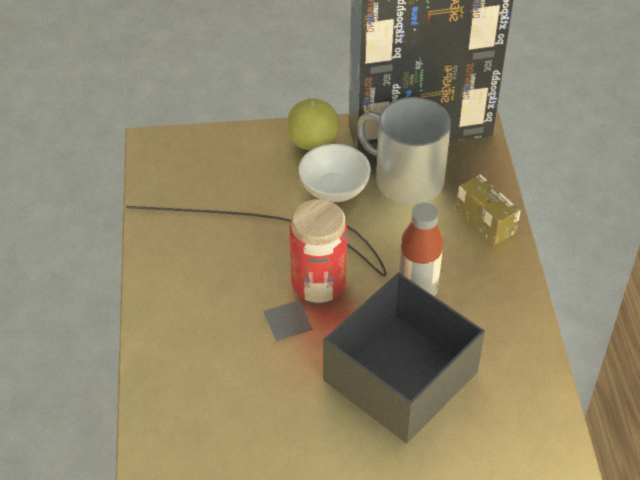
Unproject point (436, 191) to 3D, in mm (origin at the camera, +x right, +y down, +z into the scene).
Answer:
(154, -64, 1516)

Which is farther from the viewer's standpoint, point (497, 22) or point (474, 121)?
point (474, 121)

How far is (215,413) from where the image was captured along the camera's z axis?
1.305m

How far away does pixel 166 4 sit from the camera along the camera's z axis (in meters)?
3.279

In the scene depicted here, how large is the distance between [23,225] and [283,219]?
4.581ft

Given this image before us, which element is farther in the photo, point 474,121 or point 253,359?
point 474,121

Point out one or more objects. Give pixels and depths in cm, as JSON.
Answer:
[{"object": "box", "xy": [487, 209], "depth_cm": 144.9}, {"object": "bottle", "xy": [422, 248], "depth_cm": 131.3}]

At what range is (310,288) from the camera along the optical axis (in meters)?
1.383

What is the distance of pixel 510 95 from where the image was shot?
302.1 cm

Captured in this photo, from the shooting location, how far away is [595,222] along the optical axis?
2.727 m

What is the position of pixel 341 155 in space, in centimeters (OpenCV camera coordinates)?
(2.9, -11.4, 154.5)

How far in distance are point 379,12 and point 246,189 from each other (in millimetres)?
303

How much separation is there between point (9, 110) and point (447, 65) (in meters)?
1.798

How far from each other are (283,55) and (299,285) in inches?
71.98

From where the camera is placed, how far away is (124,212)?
150.8 cm

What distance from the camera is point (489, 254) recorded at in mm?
1458

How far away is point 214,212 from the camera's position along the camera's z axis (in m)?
1.505
